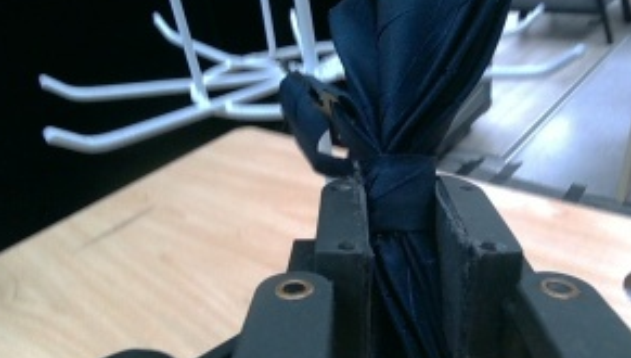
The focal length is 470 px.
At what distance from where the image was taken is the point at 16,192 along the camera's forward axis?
2.771ft

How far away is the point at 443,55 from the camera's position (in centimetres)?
9.6

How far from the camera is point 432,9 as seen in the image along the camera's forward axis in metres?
0.097

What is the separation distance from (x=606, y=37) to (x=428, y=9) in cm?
328.2

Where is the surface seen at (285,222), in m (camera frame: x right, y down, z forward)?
(-0.028, 0.043, 0.468)

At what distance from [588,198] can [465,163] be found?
461 mm

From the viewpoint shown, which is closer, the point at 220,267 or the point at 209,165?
the point at 220,267

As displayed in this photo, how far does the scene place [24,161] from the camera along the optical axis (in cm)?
84.6

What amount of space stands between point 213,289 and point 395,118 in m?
0.333

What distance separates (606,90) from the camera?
6.941 feet

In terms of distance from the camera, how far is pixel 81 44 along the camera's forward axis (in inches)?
34.42

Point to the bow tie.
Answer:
(413,74)

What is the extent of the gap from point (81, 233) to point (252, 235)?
196 millimetres

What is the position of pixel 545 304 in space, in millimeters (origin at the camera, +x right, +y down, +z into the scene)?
(33, 18, 65)

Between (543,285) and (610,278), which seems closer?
(543,285)

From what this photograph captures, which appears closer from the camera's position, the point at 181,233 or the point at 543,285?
the point at 543,285

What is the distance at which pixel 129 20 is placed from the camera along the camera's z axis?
0.928m

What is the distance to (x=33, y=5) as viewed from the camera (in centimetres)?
80.7
